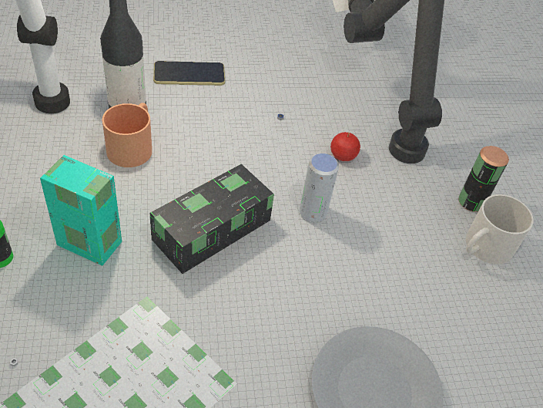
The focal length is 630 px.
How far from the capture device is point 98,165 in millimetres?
1216

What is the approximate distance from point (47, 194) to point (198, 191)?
0.248 metres

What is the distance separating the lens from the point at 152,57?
1.453m

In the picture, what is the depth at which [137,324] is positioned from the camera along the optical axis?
1.001 metres

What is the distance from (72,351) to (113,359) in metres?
0.063

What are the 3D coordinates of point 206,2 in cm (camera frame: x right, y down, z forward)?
(-16.8, -51.7, 162.6)

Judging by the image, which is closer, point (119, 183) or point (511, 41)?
point (119, 183)

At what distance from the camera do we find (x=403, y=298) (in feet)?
3.552

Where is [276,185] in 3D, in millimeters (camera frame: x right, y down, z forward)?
(9, -36, 1227)

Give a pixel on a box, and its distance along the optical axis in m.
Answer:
[211, 217], 1.062 m

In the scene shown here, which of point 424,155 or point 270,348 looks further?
point 424,155

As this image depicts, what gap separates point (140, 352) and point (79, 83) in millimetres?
662

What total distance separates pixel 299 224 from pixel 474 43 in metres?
0.797

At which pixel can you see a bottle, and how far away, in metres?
[122,51], 1.158 metres

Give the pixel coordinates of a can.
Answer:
(318, 187)

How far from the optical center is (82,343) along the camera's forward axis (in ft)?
3.185

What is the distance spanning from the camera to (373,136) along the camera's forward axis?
1.350 m

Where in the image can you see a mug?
[128,144]

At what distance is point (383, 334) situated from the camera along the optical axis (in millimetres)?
1010

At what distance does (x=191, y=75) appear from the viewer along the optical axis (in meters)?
1.410
